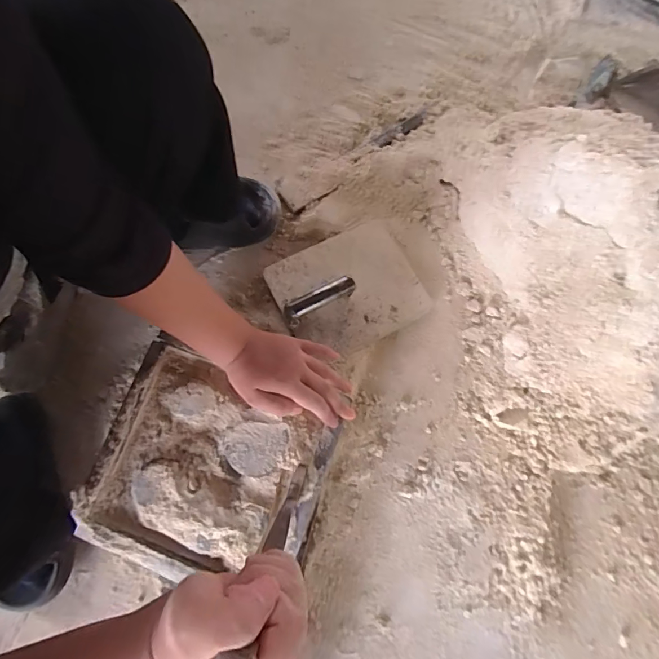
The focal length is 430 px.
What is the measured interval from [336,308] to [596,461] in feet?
1.304

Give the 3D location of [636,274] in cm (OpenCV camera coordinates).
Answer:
(36.1, -6.8, 51.6)

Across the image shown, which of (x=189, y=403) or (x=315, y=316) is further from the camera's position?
(x=315, y=316)

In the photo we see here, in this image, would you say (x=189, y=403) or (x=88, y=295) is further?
(x=88, y=295)

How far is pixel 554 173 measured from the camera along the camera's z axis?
535 mm

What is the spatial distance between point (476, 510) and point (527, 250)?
0.355 metres

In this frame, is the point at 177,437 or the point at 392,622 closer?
the point at 177,437

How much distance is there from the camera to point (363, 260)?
0.642 metres

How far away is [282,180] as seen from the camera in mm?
647

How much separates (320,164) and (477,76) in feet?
1.049

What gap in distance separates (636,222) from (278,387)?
0.448m

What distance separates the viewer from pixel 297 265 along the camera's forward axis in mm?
627

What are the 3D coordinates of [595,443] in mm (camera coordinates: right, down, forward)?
(349, 147, 603)

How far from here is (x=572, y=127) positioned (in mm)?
537

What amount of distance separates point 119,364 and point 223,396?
0.719 ft

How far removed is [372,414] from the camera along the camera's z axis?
61.4 cm

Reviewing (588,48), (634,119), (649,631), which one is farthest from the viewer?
(588,48)

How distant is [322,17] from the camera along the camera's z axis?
2.329ft

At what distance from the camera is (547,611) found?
0.606m

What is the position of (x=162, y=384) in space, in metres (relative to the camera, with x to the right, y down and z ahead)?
(-0.197, 0.062, 0.504)

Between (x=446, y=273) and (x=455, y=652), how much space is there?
1.596 feet

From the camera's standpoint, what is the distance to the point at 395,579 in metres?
0.600

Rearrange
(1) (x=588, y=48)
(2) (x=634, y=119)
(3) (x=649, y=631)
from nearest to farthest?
(2) (x=634, y=119), (3) (x=649, y=631), (1) (x=588, y=48)
